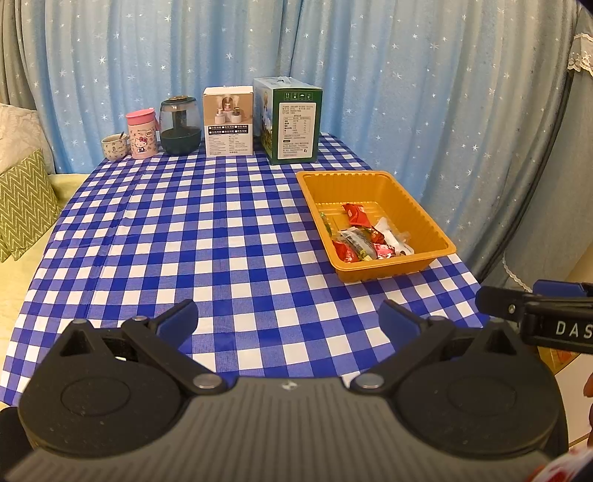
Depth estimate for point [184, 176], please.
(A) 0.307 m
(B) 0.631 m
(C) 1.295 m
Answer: (B) 0.631 m
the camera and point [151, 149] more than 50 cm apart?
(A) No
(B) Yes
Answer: (B) Yes
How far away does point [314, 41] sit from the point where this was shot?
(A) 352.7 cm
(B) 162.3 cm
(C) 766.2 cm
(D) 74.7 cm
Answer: (D) 74.7 cm
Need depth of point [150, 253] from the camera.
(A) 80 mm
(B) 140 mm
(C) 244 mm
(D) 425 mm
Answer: (D) 425 mm
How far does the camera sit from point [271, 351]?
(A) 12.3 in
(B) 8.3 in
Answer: (A) 12.3 in
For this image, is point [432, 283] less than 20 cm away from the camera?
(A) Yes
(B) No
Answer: (B) No
